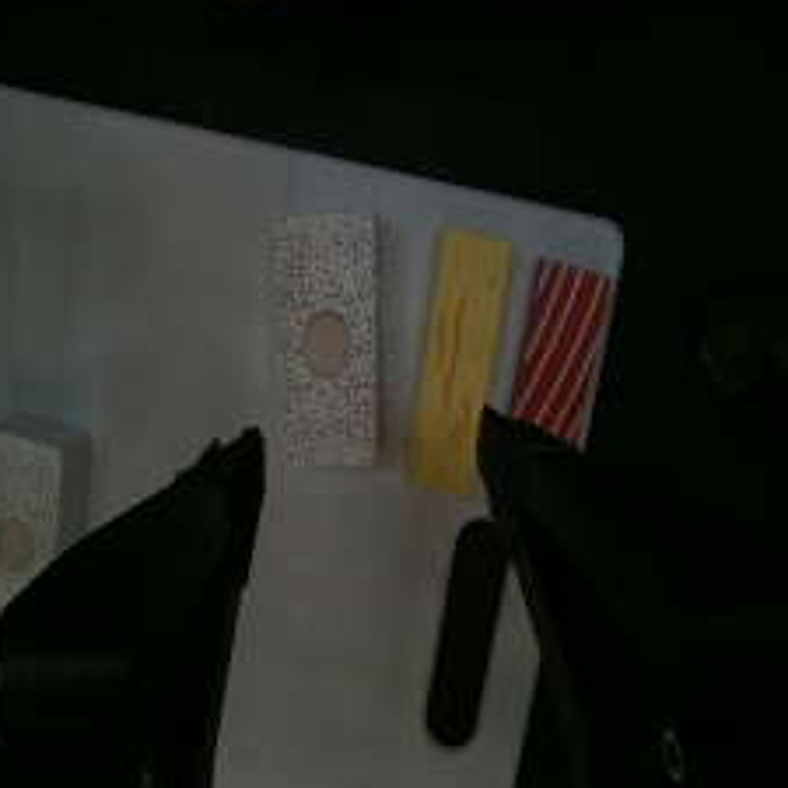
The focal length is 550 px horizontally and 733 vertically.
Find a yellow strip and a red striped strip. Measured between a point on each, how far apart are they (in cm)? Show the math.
Yellow strip: at (471, 271), depth ≈ 20.0 cm
Red striped strip: at (569, 309), depth ≈ 19.8 cm
Difference in the image plane ≈ 3.7 cm
Depth difference = 20.0 - 19.8 = 0.2 cm
Total distance = √(difference in the image plane² + depth difference²) = √(3.7² + 0.2²) = 3.7 cm
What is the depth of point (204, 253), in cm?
22.3
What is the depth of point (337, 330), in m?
0.20
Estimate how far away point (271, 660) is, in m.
0.24
